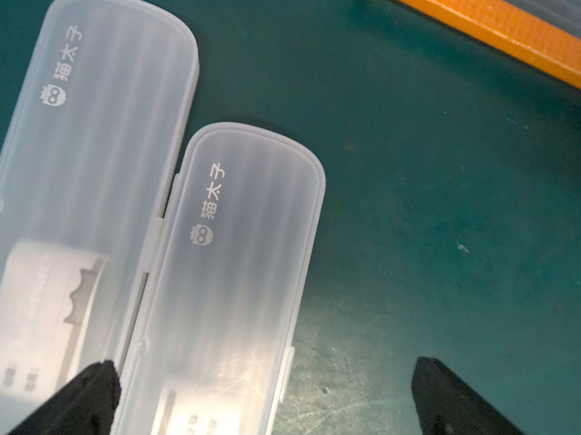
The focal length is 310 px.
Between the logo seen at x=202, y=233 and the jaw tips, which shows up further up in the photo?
the logo seen at x=202, y=233
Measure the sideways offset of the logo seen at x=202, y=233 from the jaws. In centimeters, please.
left by 3.2cm
